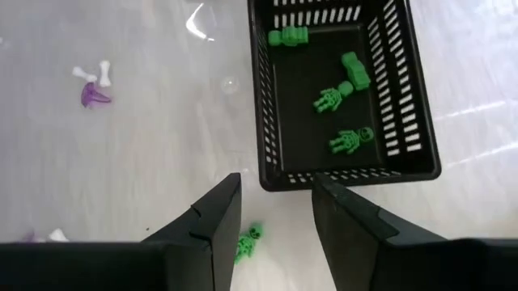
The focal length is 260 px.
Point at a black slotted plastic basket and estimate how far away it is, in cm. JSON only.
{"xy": [362, 27], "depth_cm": 22.9}
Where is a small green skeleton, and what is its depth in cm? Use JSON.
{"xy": [329, 101], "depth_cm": 21.4}
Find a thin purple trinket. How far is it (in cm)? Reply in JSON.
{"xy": [91, 96], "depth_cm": 24.2}
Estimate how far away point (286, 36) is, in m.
0.22
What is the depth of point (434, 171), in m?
0.16
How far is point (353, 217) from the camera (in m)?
0.07
